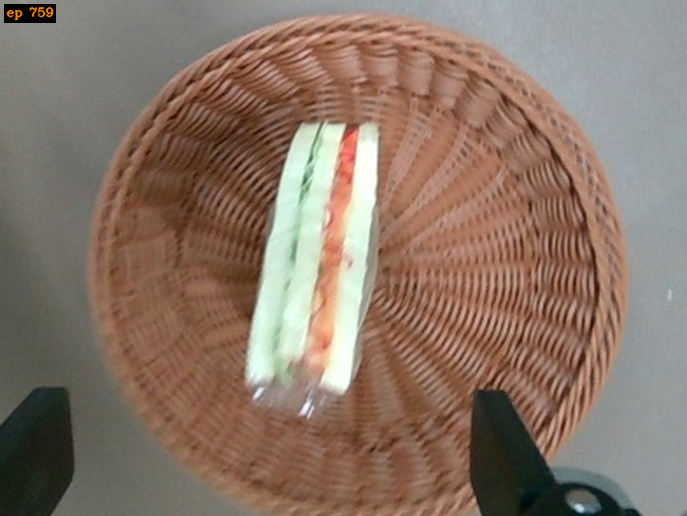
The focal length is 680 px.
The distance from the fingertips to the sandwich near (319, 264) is 166 millimeters.
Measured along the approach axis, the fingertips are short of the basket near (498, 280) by 233 millimeters.
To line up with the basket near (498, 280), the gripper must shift right.
